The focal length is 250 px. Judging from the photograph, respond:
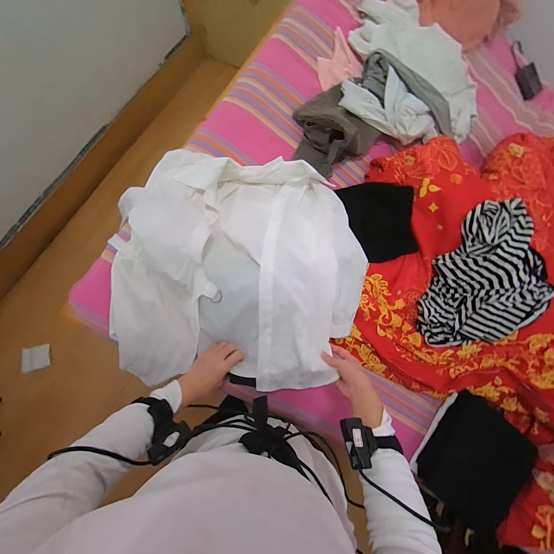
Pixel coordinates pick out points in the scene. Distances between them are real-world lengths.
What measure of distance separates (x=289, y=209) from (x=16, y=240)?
5.125 ft

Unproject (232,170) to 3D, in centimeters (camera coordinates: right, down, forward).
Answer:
(-10.8, -25.9, 60.6)

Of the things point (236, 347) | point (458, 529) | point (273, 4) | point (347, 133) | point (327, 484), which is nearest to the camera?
point (327, 484)

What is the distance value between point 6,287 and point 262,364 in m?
1.630

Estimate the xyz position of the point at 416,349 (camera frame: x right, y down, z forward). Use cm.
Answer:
(43.3, 22.7, 77.7)

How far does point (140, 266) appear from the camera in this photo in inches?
21.65

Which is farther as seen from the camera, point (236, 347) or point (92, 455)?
point (236, 347)

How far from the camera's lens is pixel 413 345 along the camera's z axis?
798mm

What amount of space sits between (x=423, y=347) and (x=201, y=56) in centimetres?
240.3

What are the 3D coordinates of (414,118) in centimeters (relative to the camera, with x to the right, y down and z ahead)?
(43.2, -49.5, 78.4)

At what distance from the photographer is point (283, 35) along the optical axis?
29.72 inches

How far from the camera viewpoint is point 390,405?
2.539 ft

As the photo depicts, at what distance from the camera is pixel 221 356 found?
0.548m

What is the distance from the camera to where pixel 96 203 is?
1606 mm

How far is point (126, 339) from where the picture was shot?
0.555 meters

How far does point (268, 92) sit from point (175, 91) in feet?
4.183

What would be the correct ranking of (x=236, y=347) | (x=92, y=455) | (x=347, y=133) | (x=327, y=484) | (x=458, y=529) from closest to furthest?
(x=92, y=455)
(x=327, y=484)
(x=236, y=347)
(x=347, y=133)
(x=458, y=529)

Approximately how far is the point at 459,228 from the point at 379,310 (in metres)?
0.335

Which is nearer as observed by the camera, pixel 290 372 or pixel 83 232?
pixel 290 372

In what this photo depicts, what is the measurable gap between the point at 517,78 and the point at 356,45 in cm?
82.5

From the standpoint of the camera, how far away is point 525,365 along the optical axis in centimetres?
78.9

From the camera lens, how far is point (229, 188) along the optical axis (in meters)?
0.648

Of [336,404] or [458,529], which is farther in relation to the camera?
[458,529]
